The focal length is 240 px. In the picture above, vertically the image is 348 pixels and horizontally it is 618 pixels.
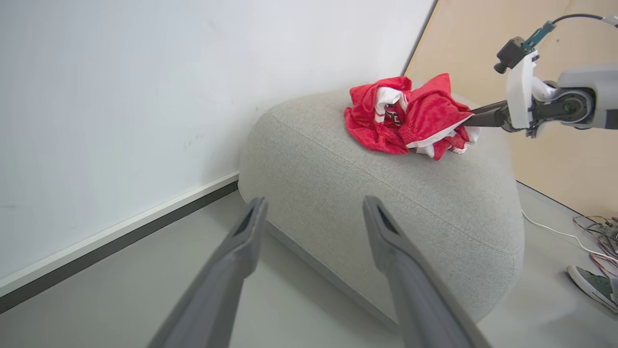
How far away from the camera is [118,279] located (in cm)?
46.0

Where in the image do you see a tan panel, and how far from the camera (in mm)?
[570,160], 1216 mm

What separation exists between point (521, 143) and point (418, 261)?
1.752 meters

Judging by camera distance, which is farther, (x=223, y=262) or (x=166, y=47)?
(x=166, y=47)

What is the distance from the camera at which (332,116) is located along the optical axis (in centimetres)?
47.8

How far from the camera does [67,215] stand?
1.264ft

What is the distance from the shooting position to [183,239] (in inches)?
22.44

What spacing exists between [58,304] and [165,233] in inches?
8.79

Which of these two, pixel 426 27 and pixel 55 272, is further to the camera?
pixel 426 27

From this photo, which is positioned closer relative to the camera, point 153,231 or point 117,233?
point 117,233

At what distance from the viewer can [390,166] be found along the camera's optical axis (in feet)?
1.322

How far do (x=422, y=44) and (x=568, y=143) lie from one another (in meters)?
0.965

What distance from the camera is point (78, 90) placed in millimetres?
313

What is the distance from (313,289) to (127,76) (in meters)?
0.549

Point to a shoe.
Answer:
(591, 285)

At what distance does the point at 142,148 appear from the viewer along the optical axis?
436mm

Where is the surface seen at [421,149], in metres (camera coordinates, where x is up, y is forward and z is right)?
(0.064, 0.419, 0.201)

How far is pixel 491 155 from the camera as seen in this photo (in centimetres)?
51.9

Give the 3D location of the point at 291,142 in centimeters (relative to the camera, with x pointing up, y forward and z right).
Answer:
(8.1, 44.8, -3.3)
